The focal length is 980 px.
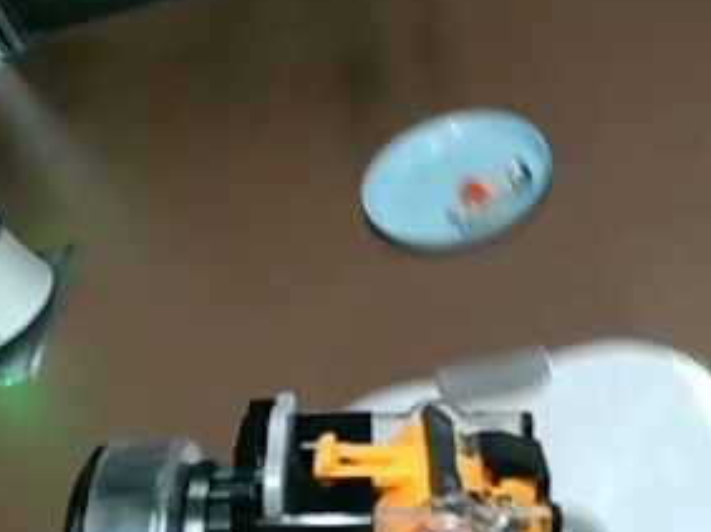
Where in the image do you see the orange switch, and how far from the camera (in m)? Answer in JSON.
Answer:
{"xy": [472, 192], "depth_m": 0.904}

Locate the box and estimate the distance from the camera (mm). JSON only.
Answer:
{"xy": [707, 487], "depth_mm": 469}

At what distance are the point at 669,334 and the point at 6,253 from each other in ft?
2.100

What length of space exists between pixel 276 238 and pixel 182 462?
33.26 inches

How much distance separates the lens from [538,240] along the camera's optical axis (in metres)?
0.859

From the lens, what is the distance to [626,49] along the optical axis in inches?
40.57

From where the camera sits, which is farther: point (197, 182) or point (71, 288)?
point (197, 182)

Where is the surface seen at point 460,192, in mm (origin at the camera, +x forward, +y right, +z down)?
(911, 98, -69)

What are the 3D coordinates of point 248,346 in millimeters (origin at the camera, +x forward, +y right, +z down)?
(877, -94, 71)

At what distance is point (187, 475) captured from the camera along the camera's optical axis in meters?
0.139

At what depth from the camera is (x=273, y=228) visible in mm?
997

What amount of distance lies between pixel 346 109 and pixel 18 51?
0.694 metres

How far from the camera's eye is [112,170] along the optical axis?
46.71 inches

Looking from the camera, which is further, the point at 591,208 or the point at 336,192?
the point at 336,192

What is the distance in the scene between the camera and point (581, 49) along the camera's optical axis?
3.472 ft

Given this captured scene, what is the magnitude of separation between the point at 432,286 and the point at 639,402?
0.357m

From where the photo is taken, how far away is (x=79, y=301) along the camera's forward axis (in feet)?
3.318

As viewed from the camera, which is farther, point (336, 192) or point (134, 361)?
point (336, 192)

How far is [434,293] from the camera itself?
2.797 feet
